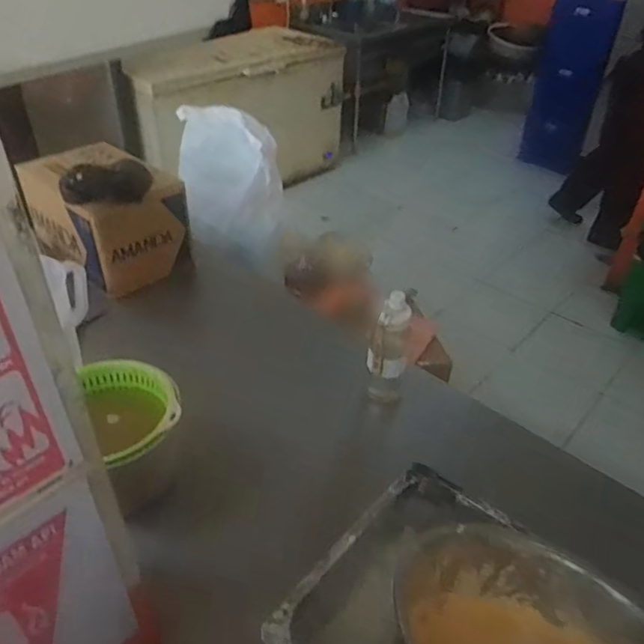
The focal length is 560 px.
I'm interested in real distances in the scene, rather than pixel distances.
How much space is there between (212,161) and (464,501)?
134.8cm

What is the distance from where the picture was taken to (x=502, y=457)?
90.8 cm

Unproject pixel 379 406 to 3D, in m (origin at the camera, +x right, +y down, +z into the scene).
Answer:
(0.117, 0.172, 1.155)

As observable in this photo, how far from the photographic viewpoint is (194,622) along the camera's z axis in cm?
80.5

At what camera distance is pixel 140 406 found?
3.072 feet

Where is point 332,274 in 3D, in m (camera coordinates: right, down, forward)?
(0.037, -0.173, 2.056)

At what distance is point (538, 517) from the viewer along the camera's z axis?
0.850m

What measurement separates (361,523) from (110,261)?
905 millimetres

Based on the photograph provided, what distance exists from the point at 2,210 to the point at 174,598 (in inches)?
26.64

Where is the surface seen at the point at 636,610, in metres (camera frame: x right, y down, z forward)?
(0.358, 0.329, 0.643)

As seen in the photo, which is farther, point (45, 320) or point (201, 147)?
point (201, 147)

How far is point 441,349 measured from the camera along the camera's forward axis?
2.122 m

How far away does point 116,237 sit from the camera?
1.358 meters

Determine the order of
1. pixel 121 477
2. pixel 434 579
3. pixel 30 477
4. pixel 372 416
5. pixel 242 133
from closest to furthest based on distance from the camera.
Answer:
1. pixel 30 477
2. pixel 434 579
3. pixel 121 477
4. pixel 372 416
5. pixel 242 133

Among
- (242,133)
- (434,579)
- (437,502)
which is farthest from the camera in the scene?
(242,133)

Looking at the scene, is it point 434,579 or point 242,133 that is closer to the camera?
point 434,579

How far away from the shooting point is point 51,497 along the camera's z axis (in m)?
0.482

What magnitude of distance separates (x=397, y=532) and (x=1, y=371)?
24.04 inches

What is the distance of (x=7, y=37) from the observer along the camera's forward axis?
30.8 cm

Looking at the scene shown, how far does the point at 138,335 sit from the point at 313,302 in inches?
26.19

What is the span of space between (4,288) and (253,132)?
1439 millimetres

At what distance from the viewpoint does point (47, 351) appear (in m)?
0.420

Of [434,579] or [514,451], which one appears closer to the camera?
[434,579]
